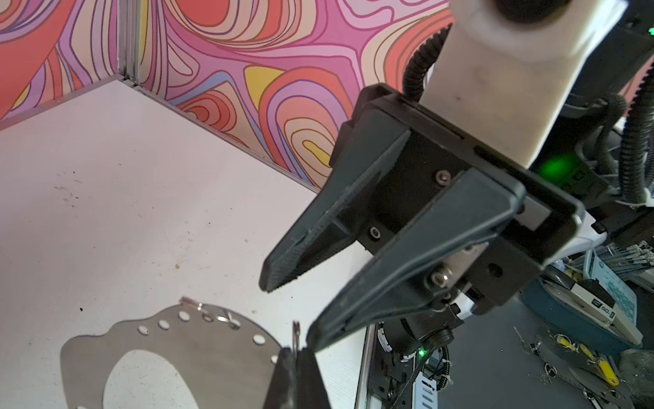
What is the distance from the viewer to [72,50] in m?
0.586

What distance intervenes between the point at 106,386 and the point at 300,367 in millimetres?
399

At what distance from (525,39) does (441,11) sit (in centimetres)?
53.8

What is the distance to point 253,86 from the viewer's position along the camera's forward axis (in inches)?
27.74

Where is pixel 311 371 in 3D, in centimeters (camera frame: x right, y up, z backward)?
(-0.4, -4.0, -8.4)

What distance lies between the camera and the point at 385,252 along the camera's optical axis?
0.107 meters

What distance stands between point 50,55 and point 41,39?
34 mm

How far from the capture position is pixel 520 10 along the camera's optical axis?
93 mm

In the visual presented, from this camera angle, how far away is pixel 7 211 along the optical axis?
1.366ft

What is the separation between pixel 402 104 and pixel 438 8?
50.4 centimetres

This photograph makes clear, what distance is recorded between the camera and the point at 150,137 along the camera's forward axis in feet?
2.052

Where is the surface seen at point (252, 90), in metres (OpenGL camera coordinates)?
(-0.175, 0.248, -0.708)

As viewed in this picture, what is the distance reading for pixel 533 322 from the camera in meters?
0.769

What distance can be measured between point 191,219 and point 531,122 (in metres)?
0.532

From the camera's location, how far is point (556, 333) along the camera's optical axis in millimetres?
775

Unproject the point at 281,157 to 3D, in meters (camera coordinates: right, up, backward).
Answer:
(-0.119, 0.112, -0.792)

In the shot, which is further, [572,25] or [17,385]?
[17,385]

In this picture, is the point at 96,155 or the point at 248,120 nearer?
the point at 96,155

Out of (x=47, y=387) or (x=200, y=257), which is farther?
(x=200, y=257)

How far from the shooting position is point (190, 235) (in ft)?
1.723

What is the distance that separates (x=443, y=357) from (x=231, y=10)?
0.740 metres

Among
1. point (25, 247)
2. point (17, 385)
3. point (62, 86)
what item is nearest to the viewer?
point (17, 385)

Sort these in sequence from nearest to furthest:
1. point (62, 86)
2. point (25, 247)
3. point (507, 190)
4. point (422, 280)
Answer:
point (507, 190) → point (422, 280) → point (25, 247) → point (62, 86)
